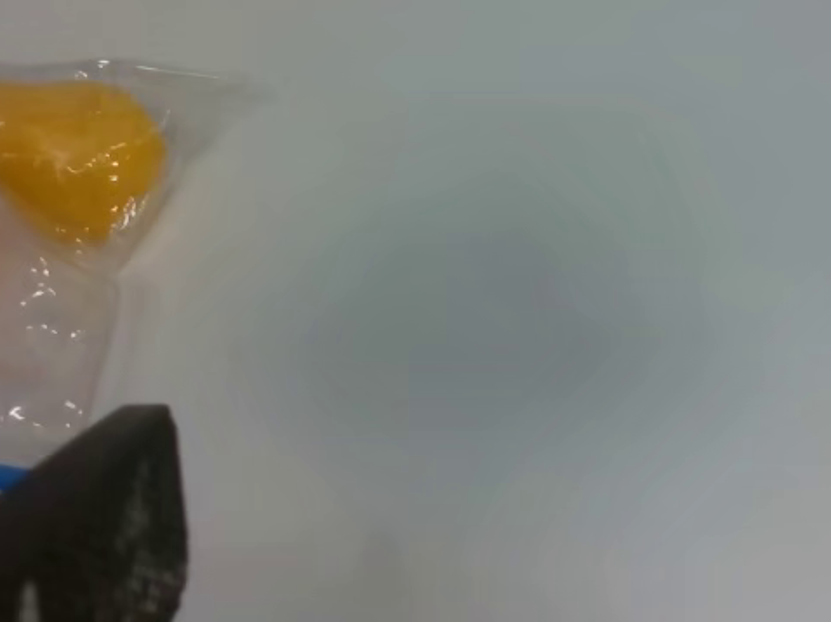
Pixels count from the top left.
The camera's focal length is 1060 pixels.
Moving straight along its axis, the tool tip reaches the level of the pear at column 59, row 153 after 0.355m.
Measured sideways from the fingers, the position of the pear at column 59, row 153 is 0.198m to the left.
